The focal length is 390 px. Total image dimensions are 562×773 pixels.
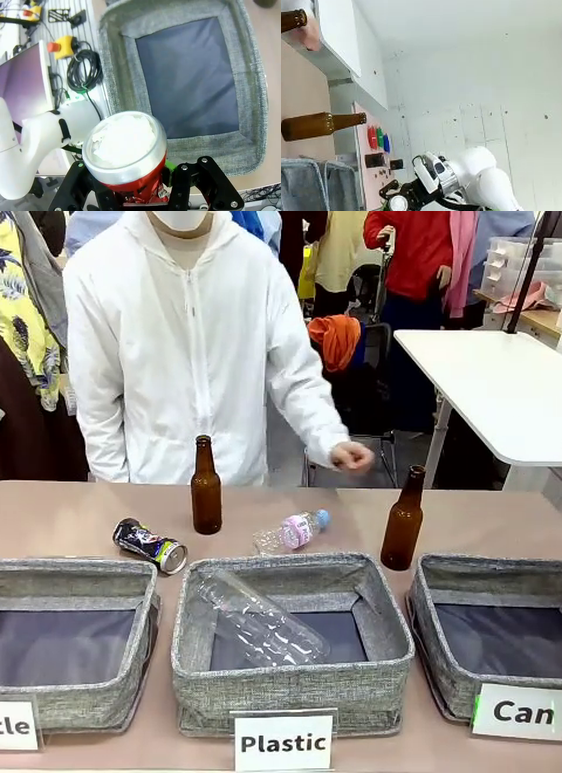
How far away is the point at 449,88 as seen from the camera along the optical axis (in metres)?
3.749

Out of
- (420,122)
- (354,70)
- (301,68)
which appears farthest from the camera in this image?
(420,122)

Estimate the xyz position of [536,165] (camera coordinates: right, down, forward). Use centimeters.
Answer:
(107.9, 53.3, 351.8)

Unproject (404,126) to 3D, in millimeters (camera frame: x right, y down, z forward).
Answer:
(-158, 195, 3751)

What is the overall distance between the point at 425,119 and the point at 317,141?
8.810 ft

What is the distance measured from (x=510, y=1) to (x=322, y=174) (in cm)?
241.5

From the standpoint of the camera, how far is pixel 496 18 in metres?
3.155

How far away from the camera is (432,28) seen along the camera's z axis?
3243 mm

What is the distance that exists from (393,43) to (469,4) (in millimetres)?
895

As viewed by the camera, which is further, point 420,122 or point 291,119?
point 420,122

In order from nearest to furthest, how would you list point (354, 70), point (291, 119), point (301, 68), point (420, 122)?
point (291, 119)
point (301, 68)
point (354, 70)
point (420, 122)

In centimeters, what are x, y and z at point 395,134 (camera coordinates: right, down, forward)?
(-24.0, 27.8, 374.0)

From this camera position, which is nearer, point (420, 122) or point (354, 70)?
point (354, 70)

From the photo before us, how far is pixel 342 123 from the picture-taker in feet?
2.840

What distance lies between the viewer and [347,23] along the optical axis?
68.88 inches

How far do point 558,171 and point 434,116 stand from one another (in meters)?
1.277

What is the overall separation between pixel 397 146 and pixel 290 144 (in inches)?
113.17

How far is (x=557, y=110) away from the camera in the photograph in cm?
356.2

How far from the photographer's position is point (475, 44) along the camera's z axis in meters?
3.758

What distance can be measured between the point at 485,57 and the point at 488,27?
43.9 cm

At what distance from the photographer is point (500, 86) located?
12.074 ft

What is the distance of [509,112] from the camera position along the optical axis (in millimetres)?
3634
